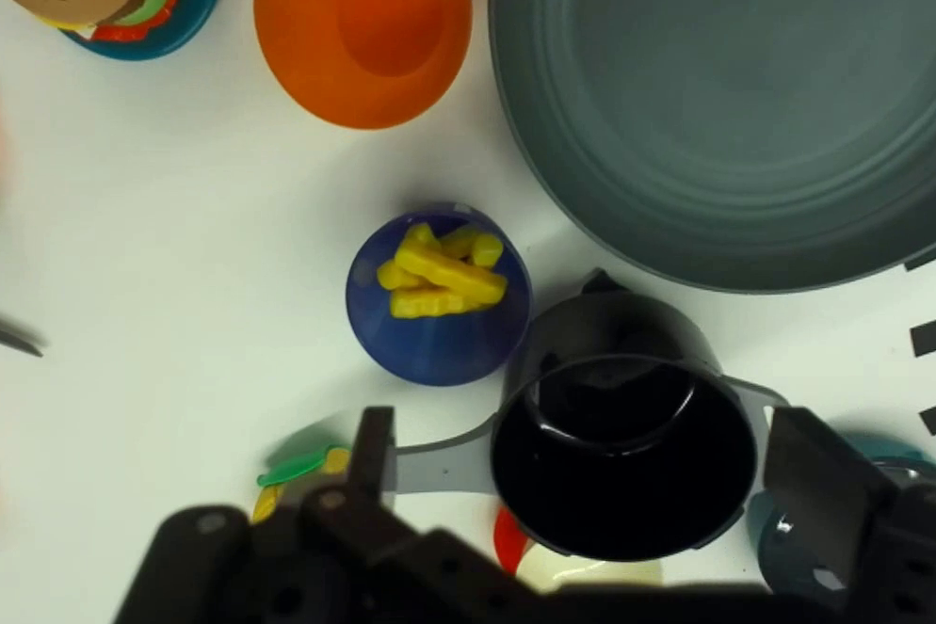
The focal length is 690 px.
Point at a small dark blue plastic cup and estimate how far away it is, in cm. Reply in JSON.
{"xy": [439, 351], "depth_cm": 34.8}
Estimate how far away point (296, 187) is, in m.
0.35
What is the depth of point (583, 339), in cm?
30.3
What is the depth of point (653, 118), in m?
0.32
